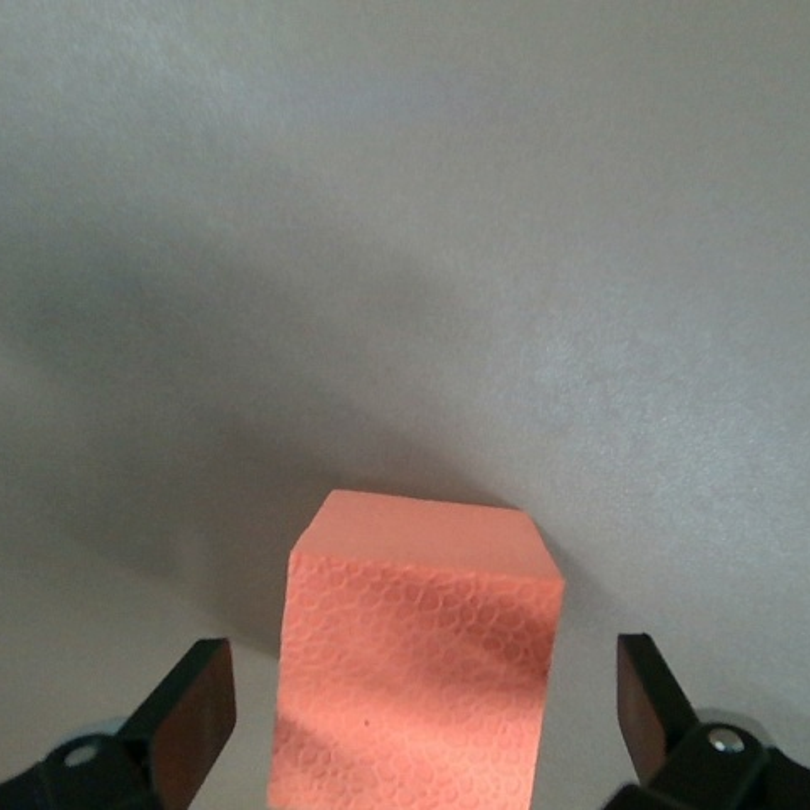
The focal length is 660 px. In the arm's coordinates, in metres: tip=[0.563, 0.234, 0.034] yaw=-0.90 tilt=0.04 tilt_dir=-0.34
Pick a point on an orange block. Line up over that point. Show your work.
Orange block: at (415, 650)
Going straight down, the gripper lands at: (426, 645)
Gap right in the picture ≈ -0.002 m
Gap up in the picture ≈ 0.009 m
Picture right, in the arm's axes = (cos(yaw), sin(yaw)) = (cos(-0.90), sin(-0.90)) = (0.622, -0.783)
Picture up, in the arm's axes = (-sin(yaw), cos(yaw)) = (0.783, 0.622)
Move = gap right × picture right + gap up × picture up = -0.002 × (0.622, -0.783) + 0.009 × (0.783, 0.622) = (0.006, 0.007) m
New position = tip + move = (0.563, 0.234) + (0.006, 0.007) = (0.569, 0.241) m
Distance to move = √(0.006² + 0.007²) = 0.009 m
Already lined up (within 0.02 m)? 0.009 < 0.02, so yes
